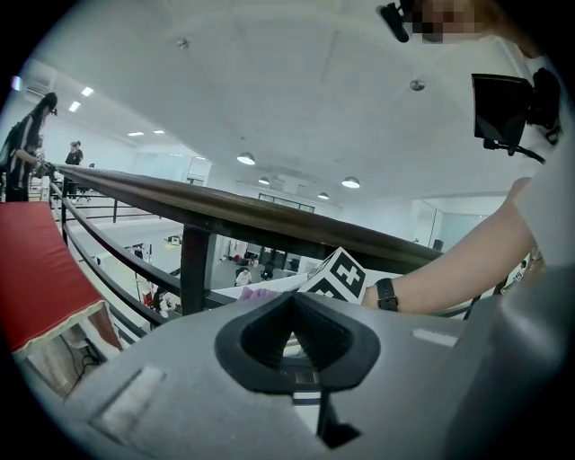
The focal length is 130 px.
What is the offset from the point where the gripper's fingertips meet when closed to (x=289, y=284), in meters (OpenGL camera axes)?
(-0.005, -0.762, -1.728)

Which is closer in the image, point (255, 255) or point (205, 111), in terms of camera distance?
point (205, 111)

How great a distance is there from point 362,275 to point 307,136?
14.443 feet

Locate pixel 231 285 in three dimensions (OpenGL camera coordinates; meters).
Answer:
(-2.445, -2.464, -5.213)

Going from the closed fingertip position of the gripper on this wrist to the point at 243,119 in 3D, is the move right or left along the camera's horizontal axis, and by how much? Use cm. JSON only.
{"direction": "left", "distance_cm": 130.9}

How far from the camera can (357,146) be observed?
11.034 feet

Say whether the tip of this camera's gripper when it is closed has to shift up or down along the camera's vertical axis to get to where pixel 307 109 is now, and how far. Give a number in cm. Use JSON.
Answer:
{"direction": "up", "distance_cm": 283.4}

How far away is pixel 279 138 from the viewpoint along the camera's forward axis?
3965 mm

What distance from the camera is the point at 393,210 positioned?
345.9 cm

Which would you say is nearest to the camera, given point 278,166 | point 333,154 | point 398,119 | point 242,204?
point 242,204

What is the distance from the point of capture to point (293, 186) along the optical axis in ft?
19.023

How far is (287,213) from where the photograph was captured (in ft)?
0.692

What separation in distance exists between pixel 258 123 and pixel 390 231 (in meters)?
4.962

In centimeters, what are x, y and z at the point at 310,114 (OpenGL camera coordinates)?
(51.0, 275.1, -275.2)

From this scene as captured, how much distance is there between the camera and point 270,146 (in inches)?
177.77

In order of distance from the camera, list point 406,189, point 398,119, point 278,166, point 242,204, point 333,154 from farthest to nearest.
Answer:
point 278,166 → point 333,154 → point 406,189 → point 398,119 → point 242,204

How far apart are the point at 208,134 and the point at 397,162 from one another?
5.428m

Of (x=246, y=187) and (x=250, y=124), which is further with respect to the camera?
(x=246, y=187)

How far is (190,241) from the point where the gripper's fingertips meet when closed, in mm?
219

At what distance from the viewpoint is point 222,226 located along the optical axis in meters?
0.216

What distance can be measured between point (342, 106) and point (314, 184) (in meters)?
4.552

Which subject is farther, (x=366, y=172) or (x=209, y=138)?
(x=366, y=172)

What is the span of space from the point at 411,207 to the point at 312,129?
3.360m

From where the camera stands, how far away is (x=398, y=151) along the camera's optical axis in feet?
9.294

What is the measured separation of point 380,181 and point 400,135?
5.555 feet

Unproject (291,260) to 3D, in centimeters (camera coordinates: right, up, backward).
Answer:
(12.5, -209.5, -817.1)

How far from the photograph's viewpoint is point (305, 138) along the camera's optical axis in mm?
3716
